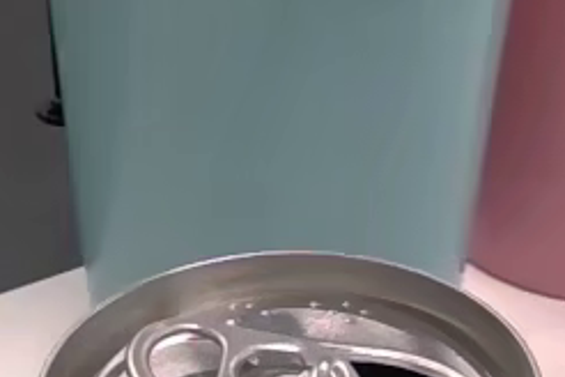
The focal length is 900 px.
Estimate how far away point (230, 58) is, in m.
0.242
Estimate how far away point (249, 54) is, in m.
0.241
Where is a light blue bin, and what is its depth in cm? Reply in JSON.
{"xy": [240, 5], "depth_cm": 23.4}
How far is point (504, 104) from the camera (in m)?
0.394
